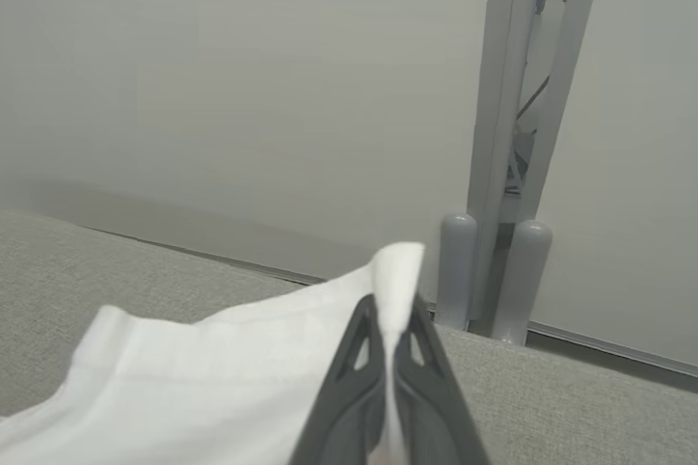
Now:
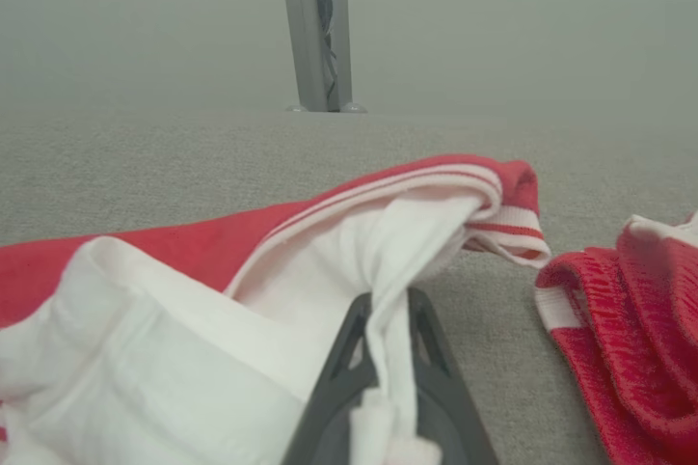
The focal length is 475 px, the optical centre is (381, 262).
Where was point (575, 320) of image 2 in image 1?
out of view
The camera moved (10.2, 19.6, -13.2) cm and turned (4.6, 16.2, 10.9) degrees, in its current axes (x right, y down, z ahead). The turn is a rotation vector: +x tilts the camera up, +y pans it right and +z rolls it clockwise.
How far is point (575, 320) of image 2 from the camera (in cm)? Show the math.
Match in image 1: out of view, so can't triangulate
Depth ~ 17.6 cm
